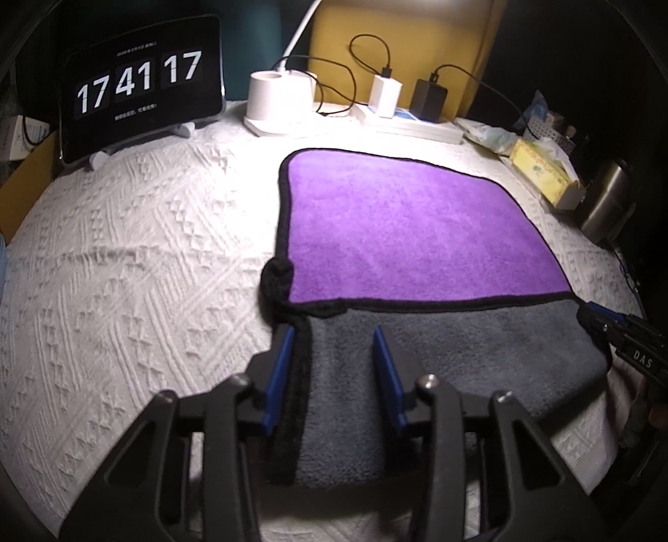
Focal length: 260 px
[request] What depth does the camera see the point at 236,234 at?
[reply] 17.0cm
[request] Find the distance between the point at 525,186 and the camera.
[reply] 32.8cm
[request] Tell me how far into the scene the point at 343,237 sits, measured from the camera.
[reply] 17.9cm
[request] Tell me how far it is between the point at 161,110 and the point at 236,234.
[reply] 24.6cm
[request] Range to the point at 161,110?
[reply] 22.8cm
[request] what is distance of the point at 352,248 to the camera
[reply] 17.3cm
